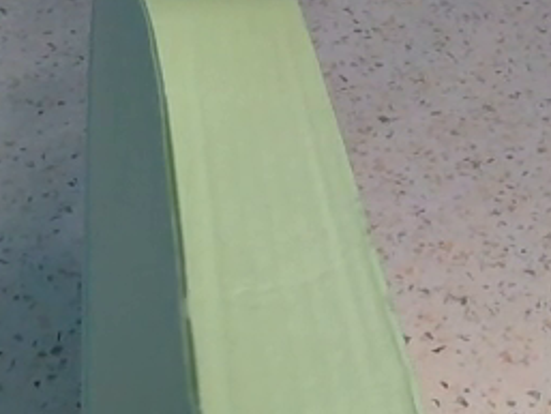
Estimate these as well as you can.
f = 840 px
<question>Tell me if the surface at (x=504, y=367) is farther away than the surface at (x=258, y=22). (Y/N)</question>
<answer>Y</answer>
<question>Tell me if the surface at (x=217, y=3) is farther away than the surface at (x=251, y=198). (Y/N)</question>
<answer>Y</answer>
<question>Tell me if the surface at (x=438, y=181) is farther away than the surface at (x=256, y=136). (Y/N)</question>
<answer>Y</answer>
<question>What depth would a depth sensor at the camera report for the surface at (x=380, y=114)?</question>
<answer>316 mm</answer>
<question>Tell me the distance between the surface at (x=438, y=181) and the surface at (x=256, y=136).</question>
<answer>161 mm</answer>
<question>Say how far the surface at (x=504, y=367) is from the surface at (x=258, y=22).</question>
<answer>127 mm</answer>
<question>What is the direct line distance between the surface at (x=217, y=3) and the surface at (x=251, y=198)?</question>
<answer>59 mm</answer>
